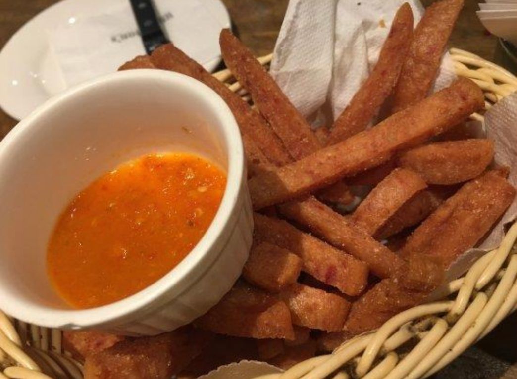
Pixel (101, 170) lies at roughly 31.4 centimetres from the camera.
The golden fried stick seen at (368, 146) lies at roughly 30.4 centimetres from the camera.
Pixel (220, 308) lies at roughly 28.5 centimetres from the camera.
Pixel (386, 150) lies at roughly 30.3 centimetres from the camera.
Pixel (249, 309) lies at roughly 28.4 centimetres from the camera.
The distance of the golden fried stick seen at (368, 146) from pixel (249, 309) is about 6.8 centimetres.
